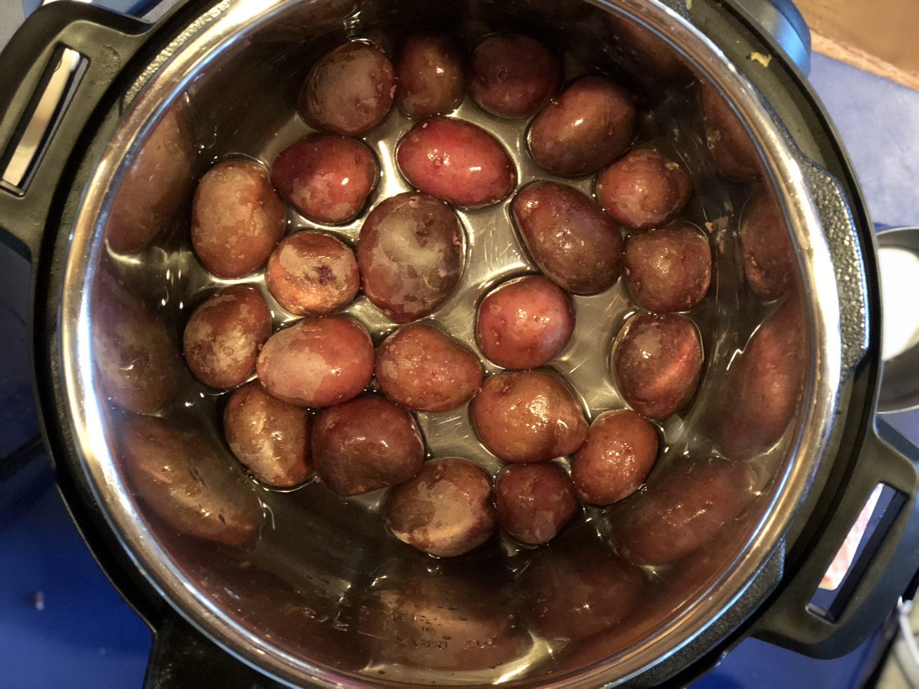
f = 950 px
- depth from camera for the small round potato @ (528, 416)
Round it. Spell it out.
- thirty-four centimetres
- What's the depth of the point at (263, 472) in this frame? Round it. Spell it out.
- thirty-five centimetres
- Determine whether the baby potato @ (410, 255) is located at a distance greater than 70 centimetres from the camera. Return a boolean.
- false
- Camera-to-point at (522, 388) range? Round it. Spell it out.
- thirty-five centimetres
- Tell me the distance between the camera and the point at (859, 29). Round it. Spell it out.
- forty-four centimetres
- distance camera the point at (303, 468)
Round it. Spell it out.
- thirty-five centimetres
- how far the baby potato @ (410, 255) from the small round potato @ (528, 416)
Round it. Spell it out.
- seven centimetres
